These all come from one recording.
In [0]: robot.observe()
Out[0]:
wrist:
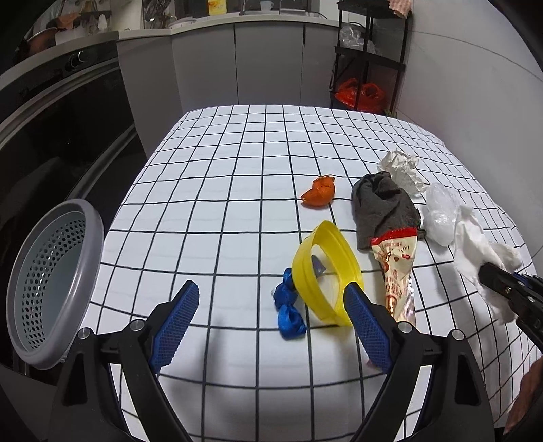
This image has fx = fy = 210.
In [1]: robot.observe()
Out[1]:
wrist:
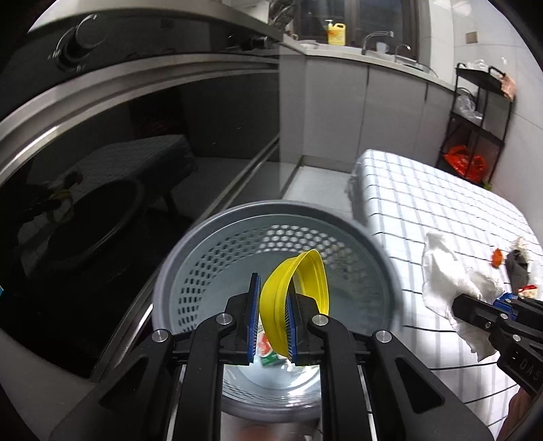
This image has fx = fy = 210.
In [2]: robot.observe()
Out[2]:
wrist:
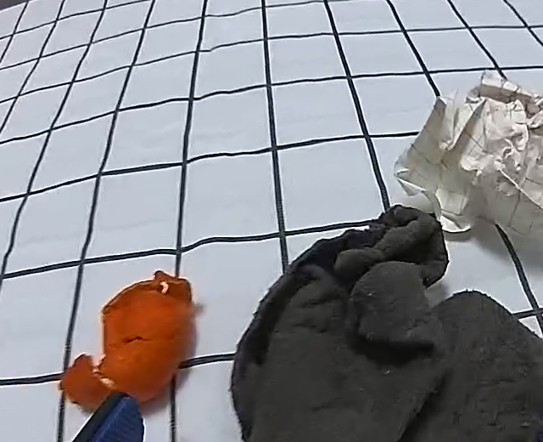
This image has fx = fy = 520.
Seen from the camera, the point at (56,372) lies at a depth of 16 cm.
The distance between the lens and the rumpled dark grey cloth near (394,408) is 10 cm.
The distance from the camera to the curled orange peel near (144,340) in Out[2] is 14 cm.
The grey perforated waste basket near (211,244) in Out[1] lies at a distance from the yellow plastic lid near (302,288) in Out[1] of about 16 cm.
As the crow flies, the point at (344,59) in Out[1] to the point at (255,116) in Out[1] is 80 cm.
